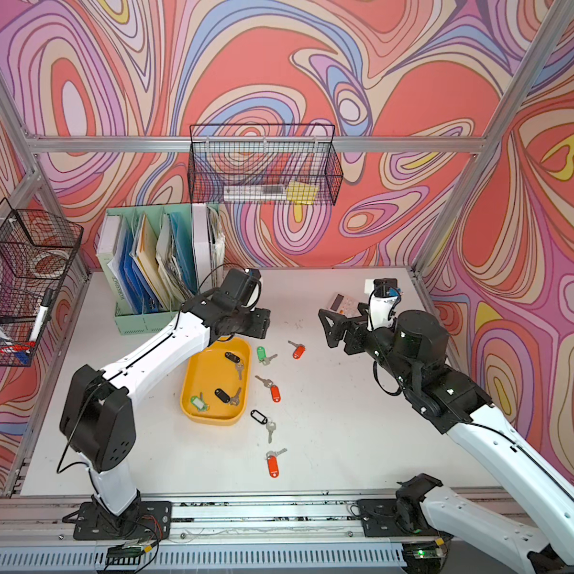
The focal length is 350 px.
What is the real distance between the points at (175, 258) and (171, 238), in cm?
8.2
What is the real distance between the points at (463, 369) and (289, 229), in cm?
67.1
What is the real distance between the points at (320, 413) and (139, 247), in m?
0.641
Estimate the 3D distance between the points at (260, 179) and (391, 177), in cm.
37.9
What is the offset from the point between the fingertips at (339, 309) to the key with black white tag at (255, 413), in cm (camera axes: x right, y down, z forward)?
-16.3, 27.3, 18.3
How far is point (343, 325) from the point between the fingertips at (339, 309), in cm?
10.1
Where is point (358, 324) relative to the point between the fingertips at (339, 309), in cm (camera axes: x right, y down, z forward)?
0.1, 2.5, -10.4
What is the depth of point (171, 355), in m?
0.530
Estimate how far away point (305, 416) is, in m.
0.901
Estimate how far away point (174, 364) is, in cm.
54.8
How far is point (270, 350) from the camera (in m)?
1.013
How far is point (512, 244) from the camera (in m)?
0.842
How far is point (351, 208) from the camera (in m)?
1.098
